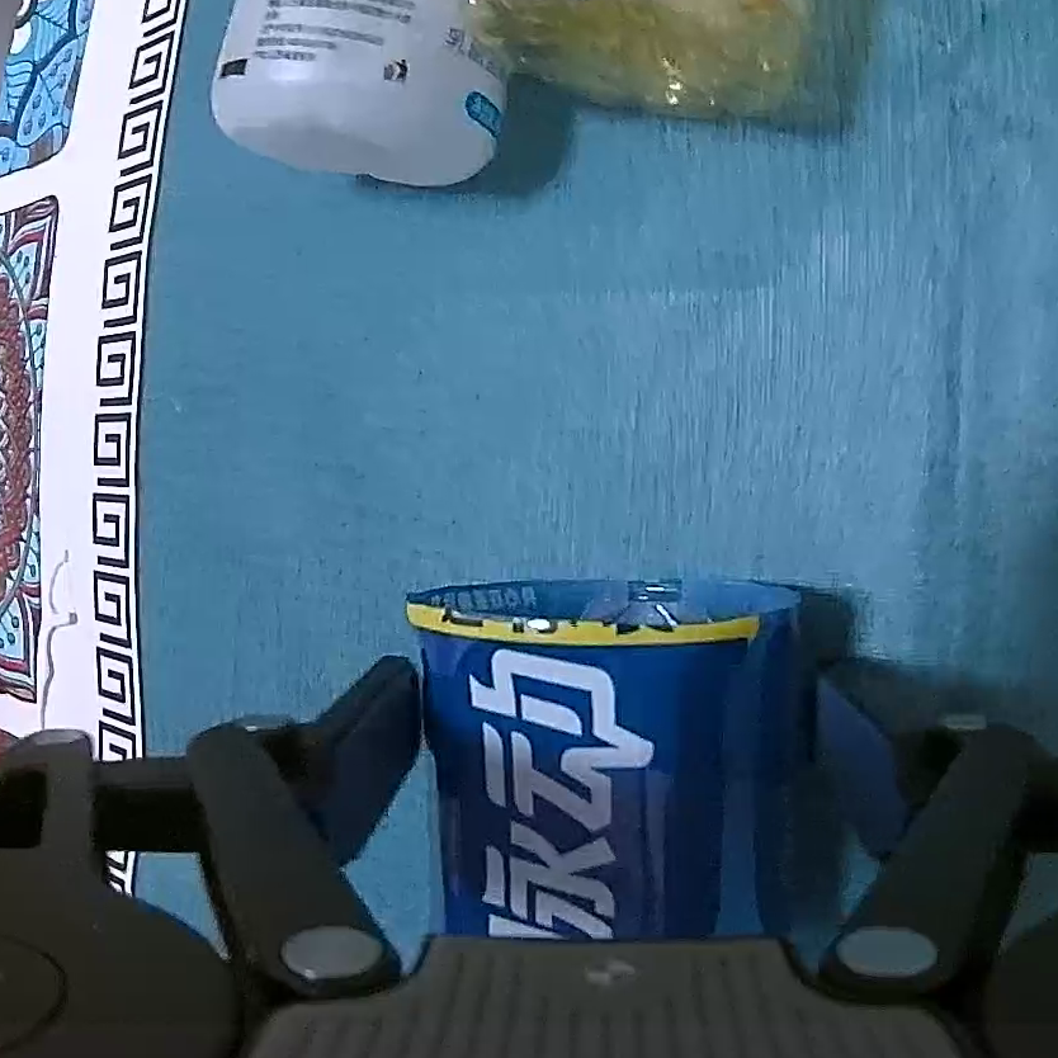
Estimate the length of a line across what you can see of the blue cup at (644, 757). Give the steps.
Real size ≈ 4.8 cm
Endpoints: (436, 762), (792, 755)
Size in pixels = √((792 - 436)² + (762 - 755)²) = 356 px
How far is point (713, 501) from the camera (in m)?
0.18
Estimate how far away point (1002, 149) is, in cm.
15.2
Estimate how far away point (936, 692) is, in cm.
15.7
